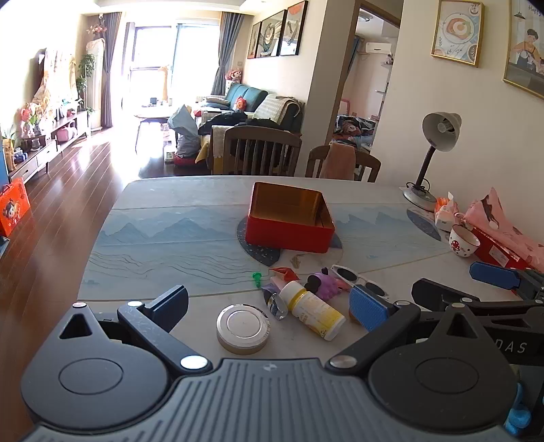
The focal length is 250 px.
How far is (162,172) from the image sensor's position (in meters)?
2.544

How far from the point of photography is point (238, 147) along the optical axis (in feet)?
4.673

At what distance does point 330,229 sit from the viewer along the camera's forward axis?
508 mm

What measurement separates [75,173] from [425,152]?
3.242m

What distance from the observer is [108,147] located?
300.4cm

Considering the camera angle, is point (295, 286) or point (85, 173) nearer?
point (295, 286)

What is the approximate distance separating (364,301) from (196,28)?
200.10 inches

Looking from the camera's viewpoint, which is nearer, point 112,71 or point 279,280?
point 279,280

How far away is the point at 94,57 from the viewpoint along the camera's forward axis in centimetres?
271.6

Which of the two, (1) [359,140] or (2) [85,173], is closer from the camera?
(2) [85,173]

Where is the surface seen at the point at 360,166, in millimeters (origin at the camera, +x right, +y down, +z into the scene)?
(519, -343, 1362)

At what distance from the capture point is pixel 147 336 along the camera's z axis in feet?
0.230

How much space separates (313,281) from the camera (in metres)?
0.403

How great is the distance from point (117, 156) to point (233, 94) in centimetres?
210.6

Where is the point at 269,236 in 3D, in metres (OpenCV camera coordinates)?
(-0.001, 0.020, 0.516)

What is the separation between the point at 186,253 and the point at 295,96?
92.23 inches

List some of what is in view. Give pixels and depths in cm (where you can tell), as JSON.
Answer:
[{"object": "green pin", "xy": [256, 277], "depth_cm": 43.9}, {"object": "mushroom-print cup", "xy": [462, 241], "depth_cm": 57.6}, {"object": "pink-wrapped red box", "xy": [499, 234]}, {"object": "purple toy", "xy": [323, 286], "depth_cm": 39.7}, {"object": "tissue pack", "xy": [445, 212], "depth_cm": 71.2}, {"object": "open red tin box", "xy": [288, 217]}]

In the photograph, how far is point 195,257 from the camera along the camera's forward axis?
464 millimetres
